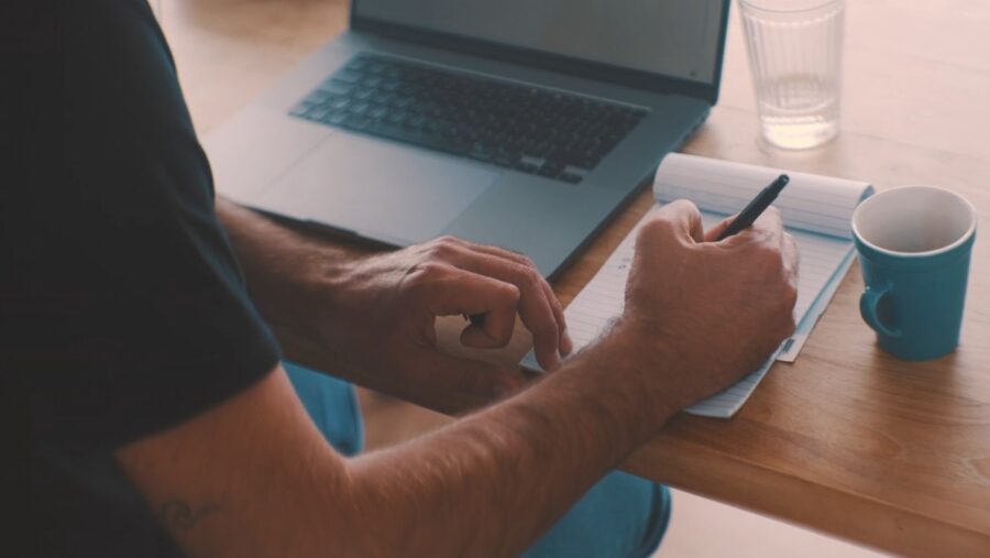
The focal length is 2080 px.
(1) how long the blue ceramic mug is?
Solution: ~10cm
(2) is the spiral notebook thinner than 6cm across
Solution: nope
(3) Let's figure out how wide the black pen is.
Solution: ~1cm
